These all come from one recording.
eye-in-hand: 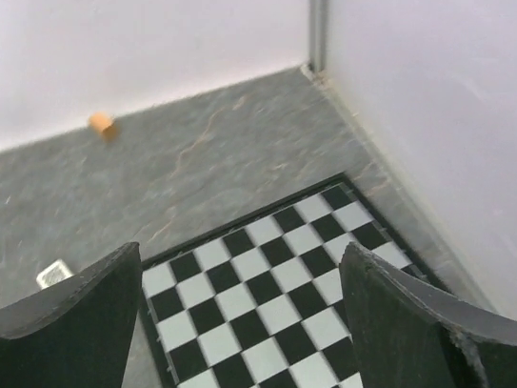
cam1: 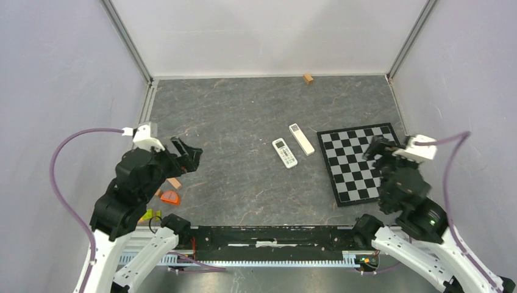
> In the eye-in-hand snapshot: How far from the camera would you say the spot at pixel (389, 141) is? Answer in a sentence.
The range from the camera to the spot at pixel (389, 141) is 609 millimeters.
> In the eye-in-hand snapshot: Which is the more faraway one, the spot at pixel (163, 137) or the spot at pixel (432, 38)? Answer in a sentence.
Checking the spot at pixel (163, 137) against the spot at pixel (432, 38), the farther from the camera turns out to be the spot at pixel (163, 137).
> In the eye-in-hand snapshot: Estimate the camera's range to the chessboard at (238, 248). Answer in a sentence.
From the look of it, the chessboard at (238, 248) is 502 millimeters from the camera.
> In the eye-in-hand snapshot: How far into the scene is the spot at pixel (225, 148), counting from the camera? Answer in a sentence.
The spot at pixel (225, 148) appears at a camera distance of 648 millimeters.
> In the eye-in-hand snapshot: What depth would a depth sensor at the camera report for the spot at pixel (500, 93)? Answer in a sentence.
The camera is separated from the spot at pixel (500, 93) by 398 millimeters.
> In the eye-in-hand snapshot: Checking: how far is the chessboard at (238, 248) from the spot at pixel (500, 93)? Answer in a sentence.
As the crow flies, the chessboard at (238, 248) to the spot at pixel (500, 93) is 319 millimeters.
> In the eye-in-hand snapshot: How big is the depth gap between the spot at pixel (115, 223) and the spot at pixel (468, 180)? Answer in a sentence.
Subtracting the depth of the spot at pixel (468, 180) from that of the spot at pixel (115, 223) gives 94 millimeters.
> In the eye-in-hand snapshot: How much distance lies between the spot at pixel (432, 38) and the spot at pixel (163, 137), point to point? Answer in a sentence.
In the real scene, the spot at pixel (432, 38) and the spot at pixel (163, 137) are separated by 417 millimeters, point to point.
